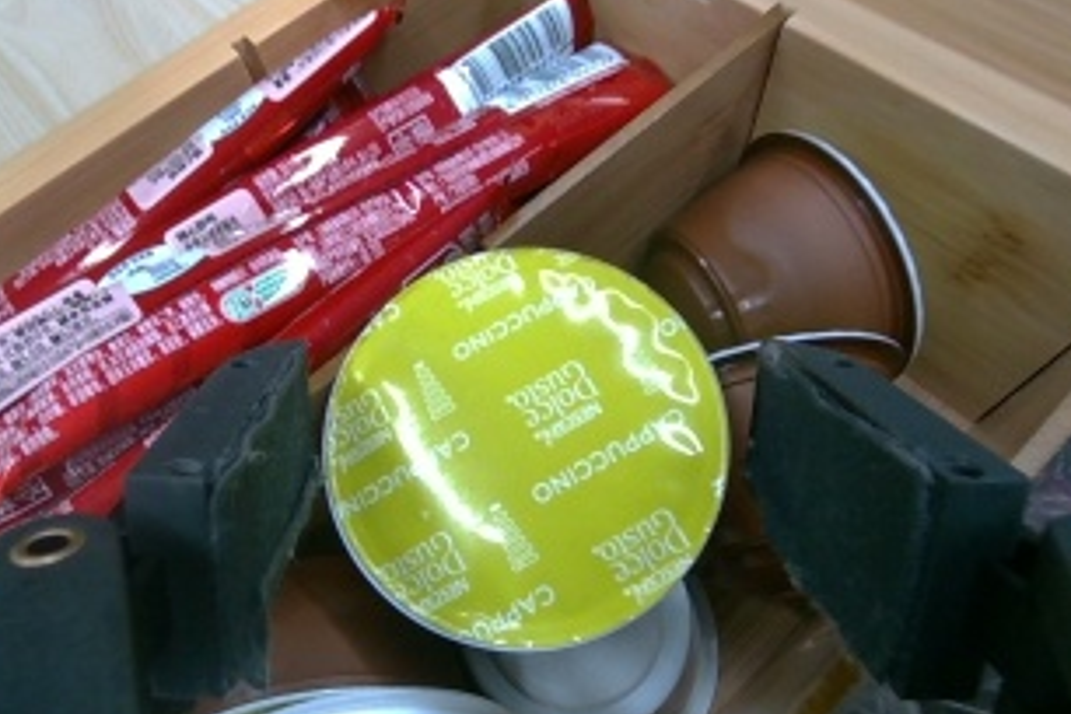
Can I get the width of the yellow-green capsule located at <530, 446> (centimetres)?
Answer: 4.7cm
Which is closer: the yellow-green capsule located at <530, 446>, the brown capsule located at <792, 250>?
Answer: The yellow-green capsule
